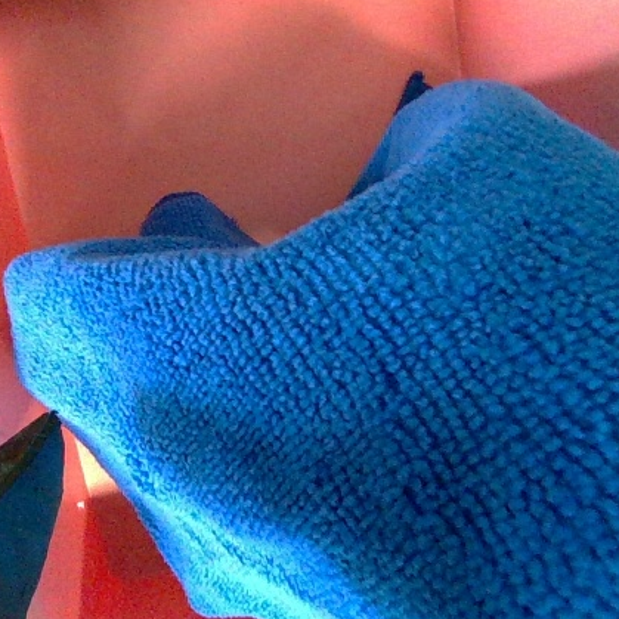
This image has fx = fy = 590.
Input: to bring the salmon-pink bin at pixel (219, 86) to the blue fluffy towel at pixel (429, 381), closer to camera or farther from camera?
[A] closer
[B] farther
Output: A
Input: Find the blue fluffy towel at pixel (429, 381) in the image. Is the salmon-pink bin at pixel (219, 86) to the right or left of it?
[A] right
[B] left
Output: B
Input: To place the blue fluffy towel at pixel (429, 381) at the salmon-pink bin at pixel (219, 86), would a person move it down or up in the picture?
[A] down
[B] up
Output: B
